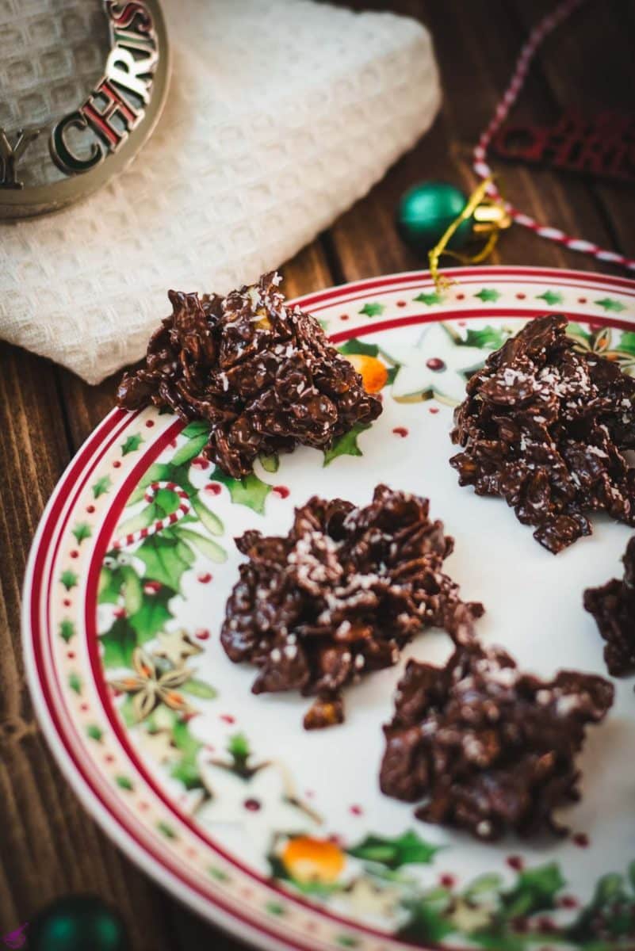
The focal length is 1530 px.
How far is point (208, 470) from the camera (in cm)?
43.4
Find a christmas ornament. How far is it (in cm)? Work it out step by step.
Location: (431, 215)
Edge pixels: (397, 222), (464, 208)
Span in the image = √((464 - 397)² + (222 - 208)²) = 68 px
Actual span ≈ 2.2 cm
Depth = focal length × actual span / span in the image = 1530 × 2.2 / 68 = 49.5 cm
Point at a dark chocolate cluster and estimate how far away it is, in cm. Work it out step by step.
Location: (250, 376)
Edge pixels: (147, 347), (380, 410)
Span in the image = √((380 - 147)² + (410 - 347)²) = 241 px
Actual span ≈ 6.8 cm
Depth = focal length × actual span / span in the image = 1530 × 6.8 / 241 = 43.2 cm
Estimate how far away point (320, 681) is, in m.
0.381
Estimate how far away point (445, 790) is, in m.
0.361
